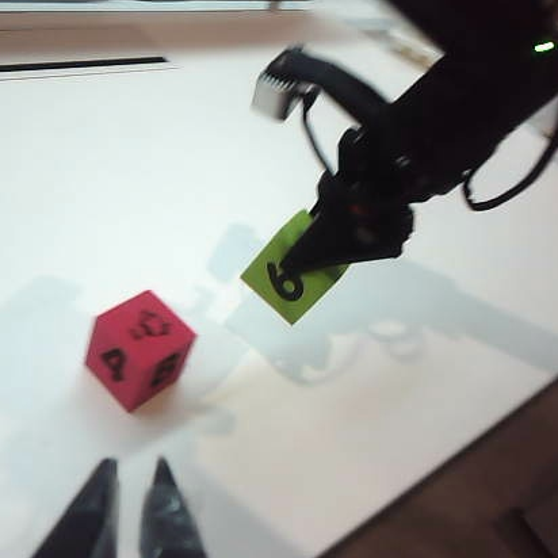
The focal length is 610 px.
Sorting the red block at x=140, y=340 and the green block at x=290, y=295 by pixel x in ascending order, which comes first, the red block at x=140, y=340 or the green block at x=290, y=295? The red block.
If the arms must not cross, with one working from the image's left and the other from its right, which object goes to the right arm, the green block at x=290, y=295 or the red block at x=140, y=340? The green block.
